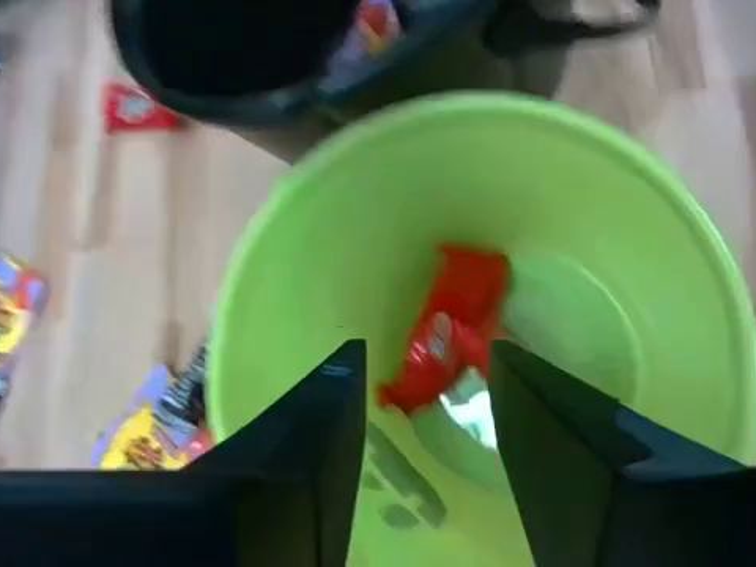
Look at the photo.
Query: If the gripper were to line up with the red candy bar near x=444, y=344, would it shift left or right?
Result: Right, I think.
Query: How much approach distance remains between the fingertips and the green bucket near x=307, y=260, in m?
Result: Roughly 0.078 meters ahead of the tips.
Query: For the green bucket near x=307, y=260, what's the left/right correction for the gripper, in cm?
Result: From here, 4.1 centimeters left.
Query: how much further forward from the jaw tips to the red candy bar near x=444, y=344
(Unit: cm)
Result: About 10.8 centimeters along the axis.
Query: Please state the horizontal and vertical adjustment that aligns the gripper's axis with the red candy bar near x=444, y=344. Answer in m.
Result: It's 0.013 meters right and 0.051 meters down in the gripper's frame.
